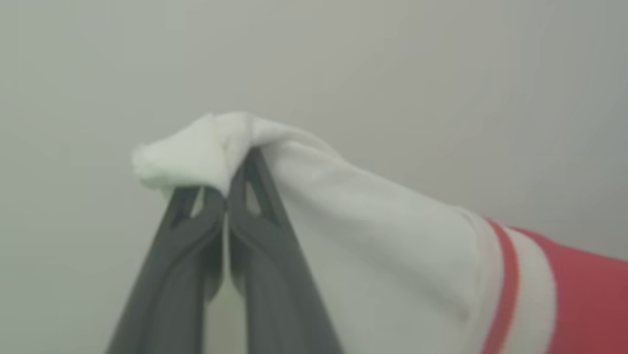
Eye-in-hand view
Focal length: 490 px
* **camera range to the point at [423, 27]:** 46.2 centimeters
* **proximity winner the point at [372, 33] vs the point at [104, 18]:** the point at [104, 18]
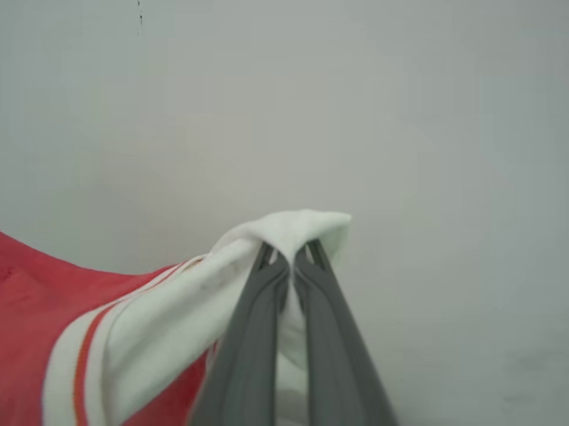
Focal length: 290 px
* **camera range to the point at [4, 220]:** 56.1 centimeters
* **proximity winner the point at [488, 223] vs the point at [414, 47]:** the point at [414, 47]
